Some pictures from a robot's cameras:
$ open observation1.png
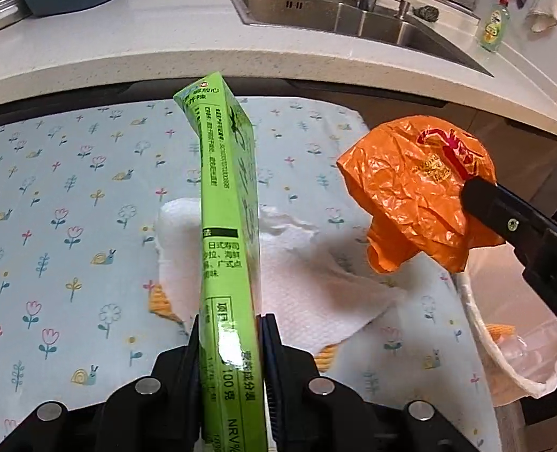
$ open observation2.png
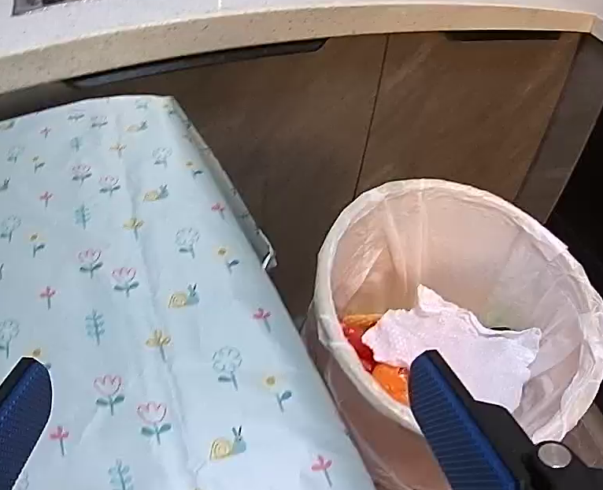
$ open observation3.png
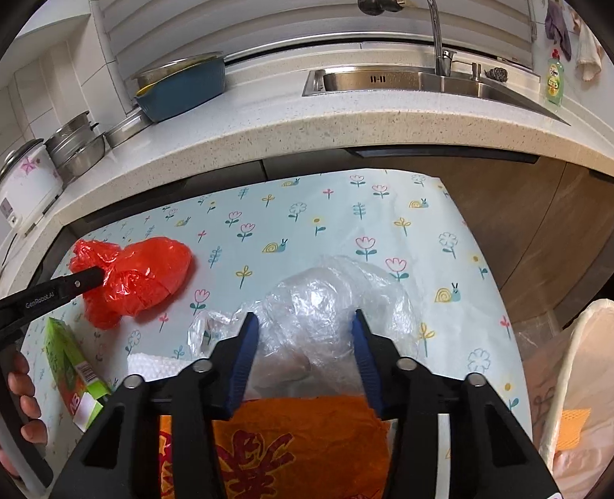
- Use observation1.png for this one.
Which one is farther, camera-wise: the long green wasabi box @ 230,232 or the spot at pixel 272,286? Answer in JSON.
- {"estimate": "spot at pixel 272,286"}
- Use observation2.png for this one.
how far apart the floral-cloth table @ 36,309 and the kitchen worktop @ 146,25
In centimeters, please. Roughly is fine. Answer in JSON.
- {"estimate_cm": 30}
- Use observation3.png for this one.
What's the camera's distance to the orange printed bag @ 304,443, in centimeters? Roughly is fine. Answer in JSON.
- {"estimate_cm": 7}
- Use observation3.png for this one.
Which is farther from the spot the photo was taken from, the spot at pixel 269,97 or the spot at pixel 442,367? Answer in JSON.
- {"estimate": "spot at pixel 269,97"}
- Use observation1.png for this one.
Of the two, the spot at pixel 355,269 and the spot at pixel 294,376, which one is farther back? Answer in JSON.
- {"estimate": "spot at pixel 355,269"}
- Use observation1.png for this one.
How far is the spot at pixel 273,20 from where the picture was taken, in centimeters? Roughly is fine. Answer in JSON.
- {"estimate_cm": 77}
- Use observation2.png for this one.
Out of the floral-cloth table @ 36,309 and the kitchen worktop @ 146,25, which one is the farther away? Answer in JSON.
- {"estimate": "kitchen worktop"}
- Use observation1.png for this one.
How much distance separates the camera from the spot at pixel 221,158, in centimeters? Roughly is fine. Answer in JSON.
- {"estimate_cm": 10}
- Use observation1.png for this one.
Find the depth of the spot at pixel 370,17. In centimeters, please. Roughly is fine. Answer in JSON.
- {"estimate_cm": 77}
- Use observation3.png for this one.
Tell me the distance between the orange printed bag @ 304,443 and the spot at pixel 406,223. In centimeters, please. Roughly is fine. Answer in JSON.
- {"estimate_cm": 18}
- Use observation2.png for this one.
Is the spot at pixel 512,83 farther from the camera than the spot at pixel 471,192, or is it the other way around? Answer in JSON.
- {"estimate": "spot at pixel 512,83"}
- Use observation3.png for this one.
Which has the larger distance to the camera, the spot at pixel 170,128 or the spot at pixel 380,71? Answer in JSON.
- {"estimate": "spot at pixel 380,71"}
